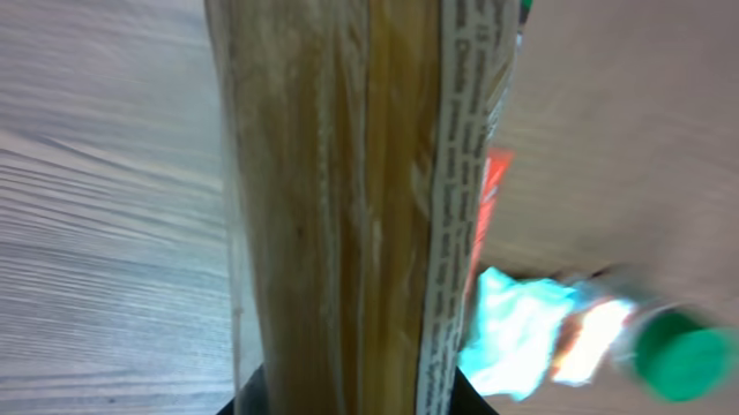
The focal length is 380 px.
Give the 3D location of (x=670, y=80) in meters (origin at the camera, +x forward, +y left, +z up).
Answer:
(0.280, -0.230, 0.095)

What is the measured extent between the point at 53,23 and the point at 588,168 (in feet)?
1.193

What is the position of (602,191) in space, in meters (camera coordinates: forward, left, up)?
(0.302, -0.192, 0.011)

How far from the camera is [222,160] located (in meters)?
0.242

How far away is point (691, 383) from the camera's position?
271 mm

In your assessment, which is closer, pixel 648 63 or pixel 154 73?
pixel 154 73

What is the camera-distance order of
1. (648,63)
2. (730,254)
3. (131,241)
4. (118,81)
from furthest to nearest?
(730,254) > (648,63) > (131,241) > (118,81)

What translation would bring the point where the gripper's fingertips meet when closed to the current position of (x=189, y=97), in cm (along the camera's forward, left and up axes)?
(13.1, 10.7, 10.1)

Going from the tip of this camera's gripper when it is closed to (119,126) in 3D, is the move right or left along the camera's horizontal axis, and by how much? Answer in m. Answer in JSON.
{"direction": "left", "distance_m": 0.149}

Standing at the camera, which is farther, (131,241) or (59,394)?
(59,394)

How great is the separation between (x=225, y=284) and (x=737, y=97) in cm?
42.2

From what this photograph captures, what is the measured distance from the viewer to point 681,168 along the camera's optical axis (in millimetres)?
309

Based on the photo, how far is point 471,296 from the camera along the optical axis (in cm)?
30.4

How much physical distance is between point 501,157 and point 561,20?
99 mm

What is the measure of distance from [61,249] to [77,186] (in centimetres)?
4.6

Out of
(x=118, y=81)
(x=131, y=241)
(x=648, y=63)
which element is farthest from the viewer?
(x=648, y=63)

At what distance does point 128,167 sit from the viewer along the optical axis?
0.233 meters

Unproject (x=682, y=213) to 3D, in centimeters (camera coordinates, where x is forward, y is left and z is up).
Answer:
(32.4, -27.7, -0.7)

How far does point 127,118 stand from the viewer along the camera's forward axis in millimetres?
224

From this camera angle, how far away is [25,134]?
0.711 feet

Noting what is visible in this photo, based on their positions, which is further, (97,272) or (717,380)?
(717,380)

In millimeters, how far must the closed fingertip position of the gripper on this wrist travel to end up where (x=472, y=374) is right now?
257

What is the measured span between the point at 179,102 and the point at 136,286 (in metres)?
0.132

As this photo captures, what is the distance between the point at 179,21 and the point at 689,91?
365mm

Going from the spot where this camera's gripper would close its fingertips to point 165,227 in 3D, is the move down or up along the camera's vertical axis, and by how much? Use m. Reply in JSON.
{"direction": "up", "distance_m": 0.020}

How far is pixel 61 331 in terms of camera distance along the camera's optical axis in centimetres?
26.0

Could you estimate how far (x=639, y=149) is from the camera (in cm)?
29.5
